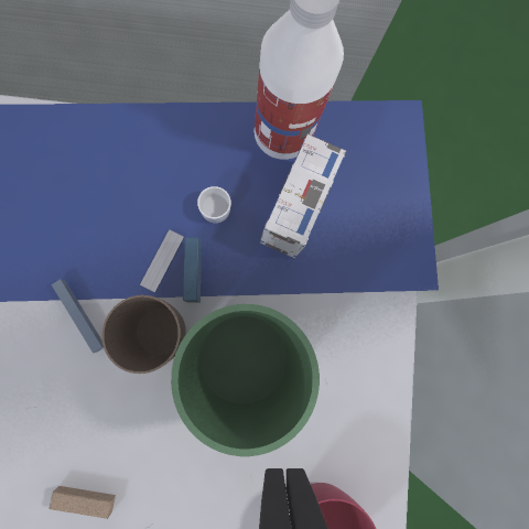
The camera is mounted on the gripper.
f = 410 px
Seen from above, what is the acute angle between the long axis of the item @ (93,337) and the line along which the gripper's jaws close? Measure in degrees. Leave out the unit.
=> 57
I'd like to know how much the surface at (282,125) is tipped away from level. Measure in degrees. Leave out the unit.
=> 90
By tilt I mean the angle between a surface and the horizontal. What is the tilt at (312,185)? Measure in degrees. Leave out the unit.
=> 0
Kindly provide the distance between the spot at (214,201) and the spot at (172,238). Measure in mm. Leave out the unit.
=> 58
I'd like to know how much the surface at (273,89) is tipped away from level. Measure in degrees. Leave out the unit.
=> 90
